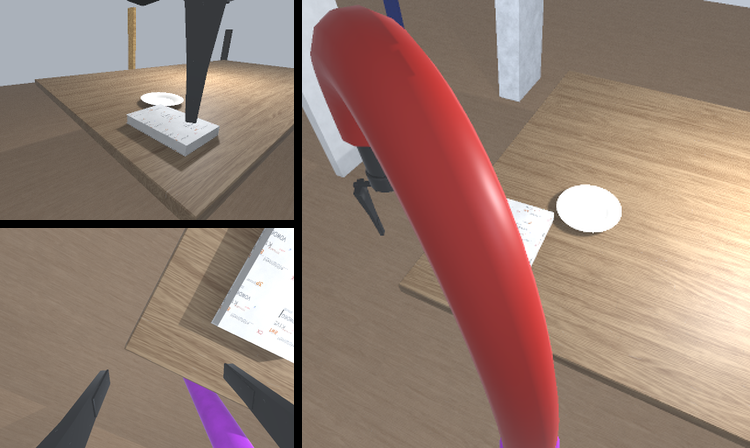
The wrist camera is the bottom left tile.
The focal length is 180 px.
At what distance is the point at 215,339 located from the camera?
268 mm

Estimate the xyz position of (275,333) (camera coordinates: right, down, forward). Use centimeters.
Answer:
(17.4, -0.6, 24.0)

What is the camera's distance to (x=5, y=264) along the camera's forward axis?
3.297 ft

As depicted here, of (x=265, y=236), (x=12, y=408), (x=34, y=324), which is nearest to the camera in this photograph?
(x=265, y=236)

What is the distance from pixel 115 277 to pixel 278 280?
3.029 feet

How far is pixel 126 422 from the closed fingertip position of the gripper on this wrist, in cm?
131.4

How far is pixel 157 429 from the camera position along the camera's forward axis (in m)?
1.311

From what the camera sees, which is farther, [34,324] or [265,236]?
[34,324]

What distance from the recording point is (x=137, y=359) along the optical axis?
116.4cm

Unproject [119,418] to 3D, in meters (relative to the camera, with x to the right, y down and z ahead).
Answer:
(-0.198, 0.589, 1.284)

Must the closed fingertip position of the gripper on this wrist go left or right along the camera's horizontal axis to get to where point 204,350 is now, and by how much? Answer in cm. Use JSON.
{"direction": "right", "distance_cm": 7.4}

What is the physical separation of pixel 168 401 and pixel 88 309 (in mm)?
825

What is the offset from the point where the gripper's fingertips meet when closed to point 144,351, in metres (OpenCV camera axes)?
(-0.018, -0.006, 0.138)

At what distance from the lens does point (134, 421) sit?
1.291 metres

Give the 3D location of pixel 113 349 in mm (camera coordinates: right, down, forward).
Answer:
(-213, 76, 1145)

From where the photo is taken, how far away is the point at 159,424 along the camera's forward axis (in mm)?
1299

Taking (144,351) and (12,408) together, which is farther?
(12,408)

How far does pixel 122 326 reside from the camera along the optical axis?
1.105m

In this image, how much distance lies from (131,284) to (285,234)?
0.891 meters

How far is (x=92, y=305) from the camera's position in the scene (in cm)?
107.0

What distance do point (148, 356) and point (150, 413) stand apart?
1.125 meters

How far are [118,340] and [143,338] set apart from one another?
0.881 m

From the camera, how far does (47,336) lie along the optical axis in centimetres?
111.7

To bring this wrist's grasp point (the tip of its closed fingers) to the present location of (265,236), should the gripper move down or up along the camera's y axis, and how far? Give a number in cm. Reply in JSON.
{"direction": "up", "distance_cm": 15.3}

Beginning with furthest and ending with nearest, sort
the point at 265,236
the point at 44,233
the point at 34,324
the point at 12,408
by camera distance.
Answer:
1. the point at 12,408
2. the point at 34,324
3. the point at 44,233
4. the point at 265,236

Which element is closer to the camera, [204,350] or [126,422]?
[204,350]

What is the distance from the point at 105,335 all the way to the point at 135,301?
0.934ft
